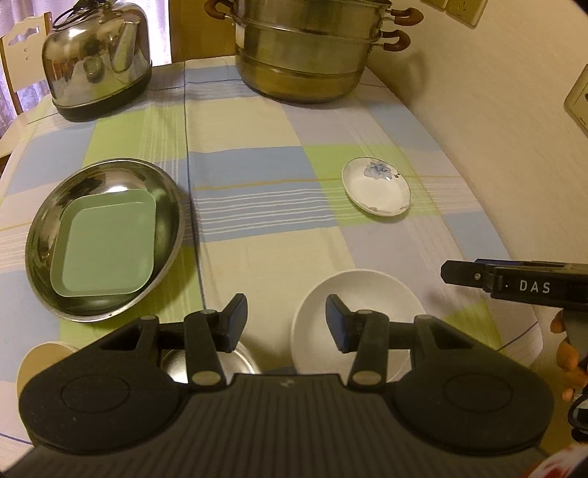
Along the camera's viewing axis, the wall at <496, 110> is 0.322 metres out.
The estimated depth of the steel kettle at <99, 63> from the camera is 0.307 metres.
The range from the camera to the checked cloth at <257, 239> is 0.304 metres.
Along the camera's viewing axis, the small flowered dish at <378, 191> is 0.361 metres out.
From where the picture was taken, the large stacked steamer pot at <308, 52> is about 0.360 metres away.
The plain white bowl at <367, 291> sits 0.231 metres from the camera.
